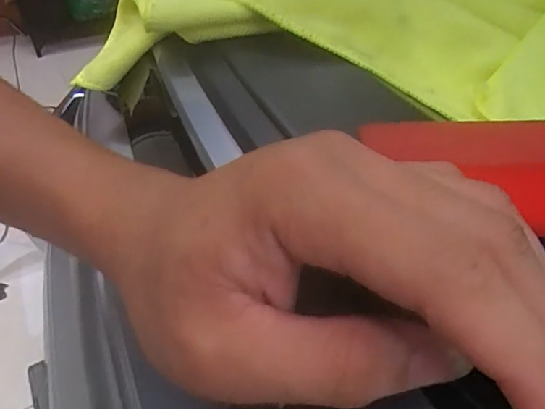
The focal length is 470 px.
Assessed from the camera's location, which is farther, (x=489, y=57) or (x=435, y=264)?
(x=489, y=57)

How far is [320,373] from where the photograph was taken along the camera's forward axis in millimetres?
120

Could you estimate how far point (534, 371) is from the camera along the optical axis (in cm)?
9.4

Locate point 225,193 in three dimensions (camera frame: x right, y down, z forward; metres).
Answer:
(-0.012, -0.003, 0.125)

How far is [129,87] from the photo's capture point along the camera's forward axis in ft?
1.158

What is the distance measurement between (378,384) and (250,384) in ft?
0.106

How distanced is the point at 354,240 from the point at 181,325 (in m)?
0.052

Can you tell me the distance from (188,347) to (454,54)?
0.258 metres

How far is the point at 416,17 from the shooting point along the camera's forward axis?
320 mm

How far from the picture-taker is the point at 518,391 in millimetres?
95

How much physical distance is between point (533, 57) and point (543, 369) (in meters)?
0.231

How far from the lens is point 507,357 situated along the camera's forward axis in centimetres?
9.5

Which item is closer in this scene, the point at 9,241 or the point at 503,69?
the point at 503,69

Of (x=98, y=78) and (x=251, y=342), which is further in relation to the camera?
(x=98, y=78)

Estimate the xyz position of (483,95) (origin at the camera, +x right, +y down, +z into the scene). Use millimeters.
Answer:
(125, -64, 272)

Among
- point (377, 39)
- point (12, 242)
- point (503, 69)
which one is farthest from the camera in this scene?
point (12, 242)

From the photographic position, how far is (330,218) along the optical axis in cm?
11.0

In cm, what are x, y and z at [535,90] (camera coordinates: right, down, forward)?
(14.7, -6.3, 25.6)

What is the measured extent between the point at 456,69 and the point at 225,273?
23.6 cm

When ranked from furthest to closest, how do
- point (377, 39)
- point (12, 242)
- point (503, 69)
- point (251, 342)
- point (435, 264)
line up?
point (12, 242) → point (377, 39) → point (503, 69) → point (251, 342) → point (435, 264)

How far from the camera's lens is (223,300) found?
0.124m

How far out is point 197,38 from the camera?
0.323 m

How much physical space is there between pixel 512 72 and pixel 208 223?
231 millimetres
